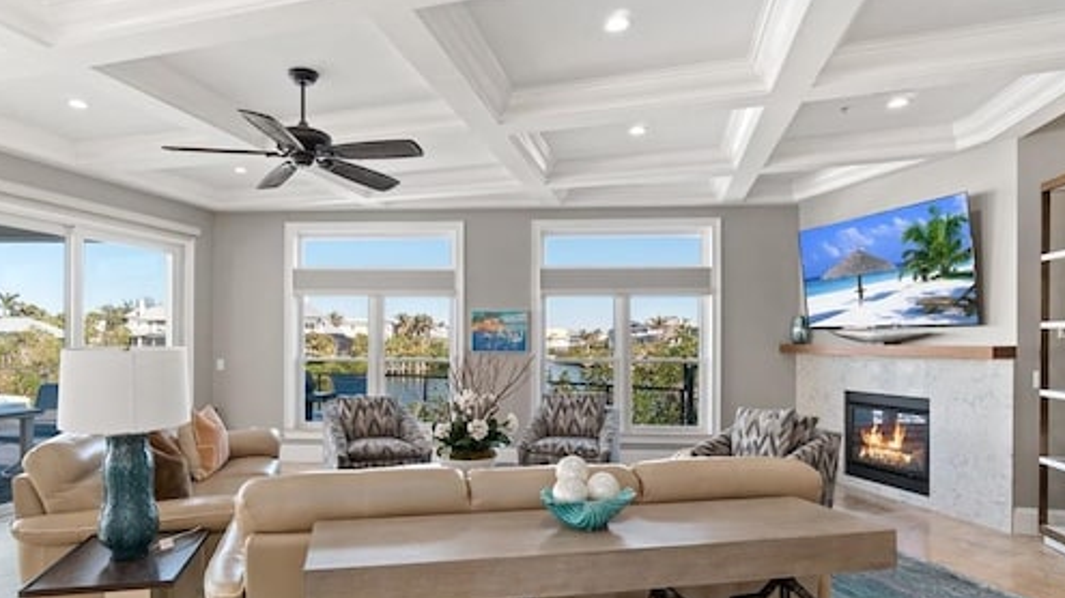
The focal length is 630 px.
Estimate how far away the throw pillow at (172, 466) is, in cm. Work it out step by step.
Endpoints: (165, 432), (172, 500)
Real size: about 33.7 cm
Size in the image = sqrt((172 - 165)^2 + (500 - 432)^2) = 68 px
Depth = focal length * real size / size in the image = 630 * 33.7 / 68 = 312.2 cm
